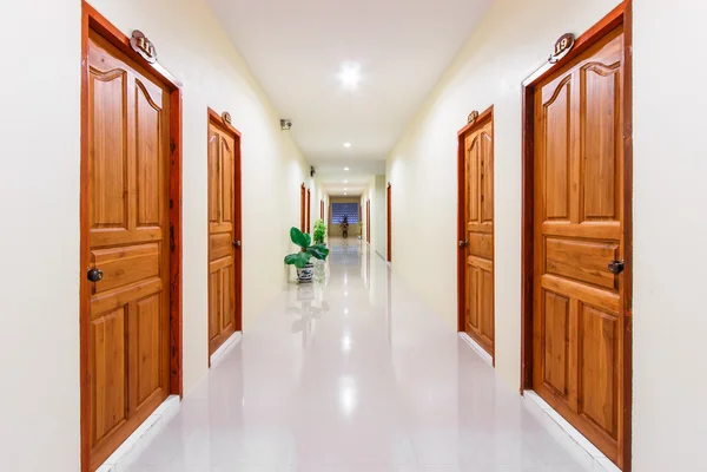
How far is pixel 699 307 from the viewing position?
1310 millimetres

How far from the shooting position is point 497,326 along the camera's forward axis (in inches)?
121

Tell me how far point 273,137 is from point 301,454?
4723 millimetres

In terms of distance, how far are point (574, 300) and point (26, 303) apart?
8.24 ft

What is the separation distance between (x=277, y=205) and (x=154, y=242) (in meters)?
3.79

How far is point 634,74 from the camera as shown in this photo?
1591mm

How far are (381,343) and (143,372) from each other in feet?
7.04

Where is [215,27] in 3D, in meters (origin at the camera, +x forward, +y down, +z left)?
(3.24, -1.77, 1.18)

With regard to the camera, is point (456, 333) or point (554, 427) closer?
point (554, 427)

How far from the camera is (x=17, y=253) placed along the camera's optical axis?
50.2 inches

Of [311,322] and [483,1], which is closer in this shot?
[483,1]

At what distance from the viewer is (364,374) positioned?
2.99 m

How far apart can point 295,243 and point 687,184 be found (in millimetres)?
6208

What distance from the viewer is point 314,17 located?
3.24 meters

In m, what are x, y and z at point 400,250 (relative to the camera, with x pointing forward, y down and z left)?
(8.34, 0.32, -1.02)

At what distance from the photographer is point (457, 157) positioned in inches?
162

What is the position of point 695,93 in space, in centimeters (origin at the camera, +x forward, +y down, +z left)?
(132, -49, -118)

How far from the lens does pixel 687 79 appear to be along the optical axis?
1.35 meters

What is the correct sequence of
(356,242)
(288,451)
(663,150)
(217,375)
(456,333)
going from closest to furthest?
1. (663,150)
2. (288,451)
3. (217,375)
4. (456,333)
5. (356,242)

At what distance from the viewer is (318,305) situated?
5477mm

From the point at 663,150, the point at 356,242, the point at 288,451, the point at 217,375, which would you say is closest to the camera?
the point at 663,150

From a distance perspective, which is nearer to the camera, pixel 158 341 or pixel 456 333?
pixel 158 341

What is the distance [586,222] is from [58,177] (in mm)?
2443
